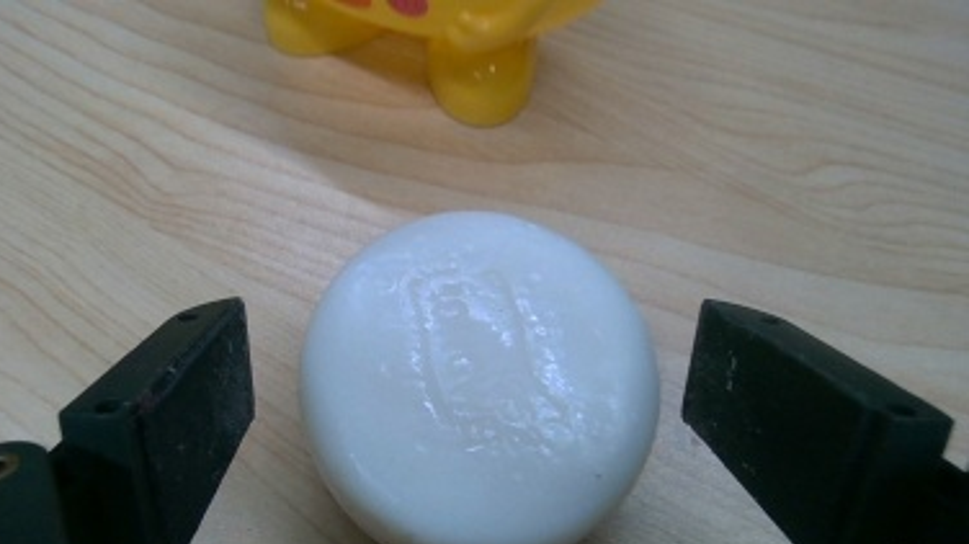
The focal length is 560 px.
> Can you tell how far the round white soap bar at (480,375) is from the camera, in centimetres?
I'd say 9.4 cm.
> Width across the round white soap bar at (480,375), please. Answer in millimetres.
Just about 61 mm.
